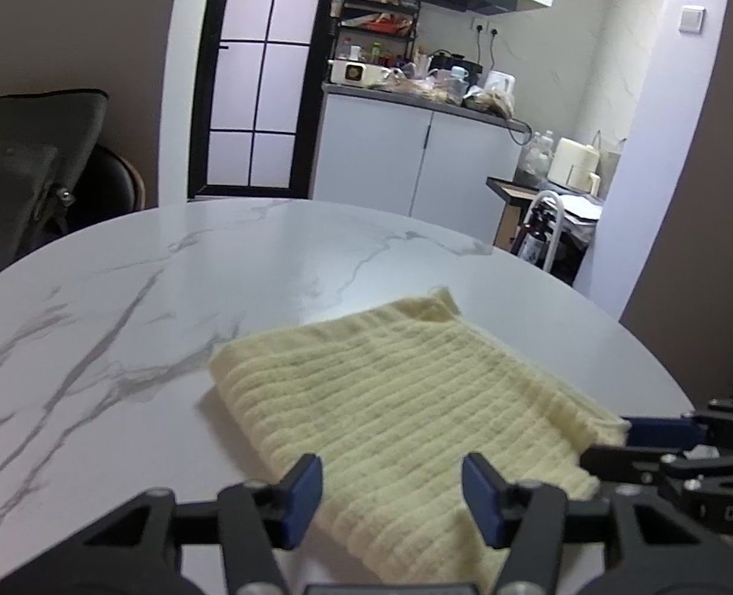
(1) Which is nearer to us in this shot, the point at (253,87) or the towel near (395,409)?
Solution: towel near (395,409)
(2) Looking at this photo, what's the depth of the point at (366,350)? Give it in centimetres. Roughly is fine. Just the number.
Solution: 24
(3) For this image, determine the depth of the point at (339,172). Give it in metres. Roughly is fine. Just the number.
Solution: 2.03
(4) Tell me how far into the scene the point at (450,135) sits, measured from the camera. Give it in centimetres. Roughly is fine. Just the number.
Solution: 197
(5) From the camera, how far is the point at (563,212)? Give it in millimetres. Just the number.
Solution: 1228
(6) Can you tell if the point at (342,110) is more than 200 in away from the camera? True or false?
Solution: false
